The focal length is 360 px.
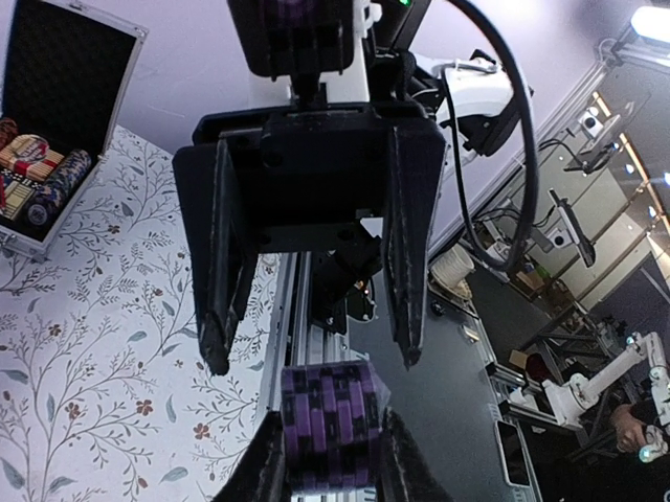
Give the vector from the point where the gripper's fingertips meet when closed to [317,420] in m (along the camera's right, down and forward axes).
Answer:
(-0.004, -0.009, -0.014)

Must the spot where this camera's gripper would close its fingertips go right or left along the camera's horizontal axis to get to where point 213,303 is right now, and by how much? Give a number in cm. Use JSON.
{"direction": "left", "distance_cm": 3.6}

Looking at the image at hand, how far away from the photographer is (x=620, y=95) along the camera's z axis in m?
0.559

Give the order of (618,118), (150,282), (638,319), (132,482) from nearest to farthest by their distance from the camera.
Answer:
(132,482), (150,282), (618,118), (638,319)

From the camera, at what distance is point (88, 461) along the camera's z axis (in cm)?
21.9

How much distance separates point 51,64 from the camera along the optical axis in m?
0.330

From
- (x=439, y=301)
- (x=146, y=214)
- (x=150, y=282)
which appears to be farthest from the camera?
(x=439, y=301)

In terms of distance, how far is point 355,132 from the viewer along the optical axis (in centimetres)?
12.7

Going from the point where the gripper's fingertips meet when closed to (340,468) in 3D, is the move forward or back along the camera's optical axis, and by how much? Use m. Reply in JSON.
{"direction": "back", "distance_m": 0.018}

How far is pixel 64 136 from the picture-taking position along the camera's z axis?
1.337 ft

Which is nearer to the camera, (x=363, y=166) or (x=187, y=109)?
(x=363, y=166)

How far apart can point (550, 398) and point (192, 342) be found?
0.928 meters

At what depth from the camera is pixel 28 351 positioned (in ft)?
0.809

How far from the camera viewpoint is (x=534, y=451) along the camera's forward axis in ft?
2.101

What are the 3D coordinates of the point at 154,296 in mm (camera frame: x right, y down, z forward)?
(-216, 61, 396)

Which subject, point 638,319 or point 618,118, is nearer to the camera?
point 618,118

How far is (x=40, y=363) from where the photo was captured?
0.815 ft

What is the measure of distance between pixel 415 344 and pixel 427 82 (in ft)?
0.787

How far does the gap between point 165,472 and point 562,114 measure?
898 millimetres

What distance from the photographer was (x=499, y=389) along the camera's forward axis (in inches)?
28.86

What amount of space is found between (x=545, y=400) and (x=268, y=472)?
1024 millimetres

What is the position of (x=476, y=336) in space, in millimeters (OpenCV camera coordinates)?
(377, 233, 856)

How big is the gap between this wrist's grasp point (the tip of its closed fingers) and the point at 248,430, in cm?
30.7

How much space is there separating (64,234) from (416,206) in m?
0.440

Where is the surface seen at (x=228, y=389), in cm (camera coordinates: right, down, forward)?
(-11.7, 16.2, 37.1)

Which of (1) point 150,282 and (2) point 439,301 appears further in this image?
(2) point 439,301

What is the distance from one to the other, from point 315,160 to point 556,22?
0.739 metres
